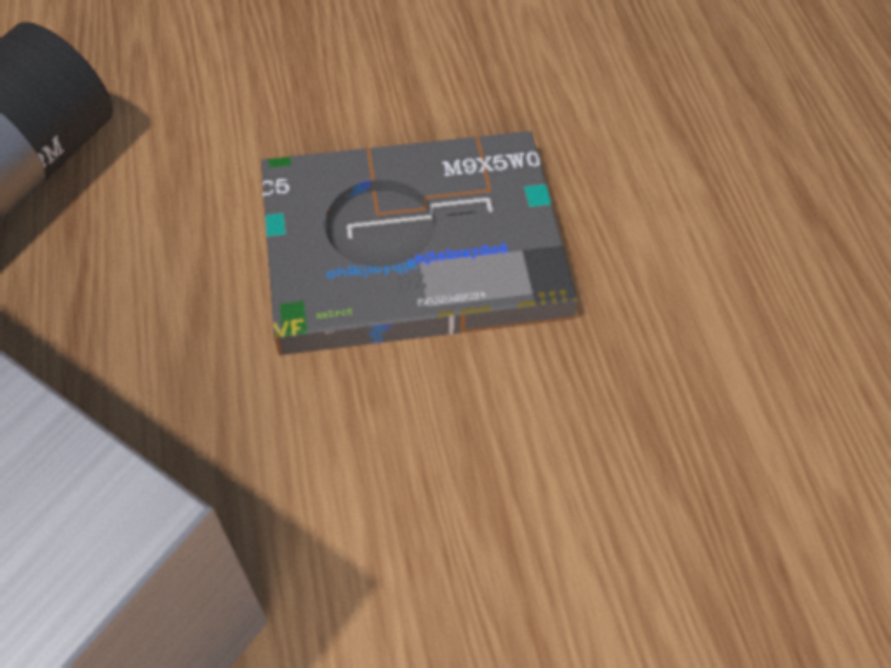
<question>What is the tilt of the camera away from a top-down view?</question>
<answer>approximately 32°</answer>
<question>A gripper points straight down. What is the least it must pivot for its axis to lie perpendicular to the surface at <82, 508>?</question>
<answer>approximately 0°</answer>
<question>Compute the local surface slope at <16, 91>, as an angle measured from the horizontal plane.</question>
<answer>approximately 30°</answer>
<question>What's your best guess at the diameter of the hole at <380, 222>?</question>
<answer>approximately 1 inch</answer>
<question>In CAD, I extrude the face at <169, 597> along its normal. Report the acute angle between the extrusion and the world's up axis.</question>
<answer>approximately 90°</answer>
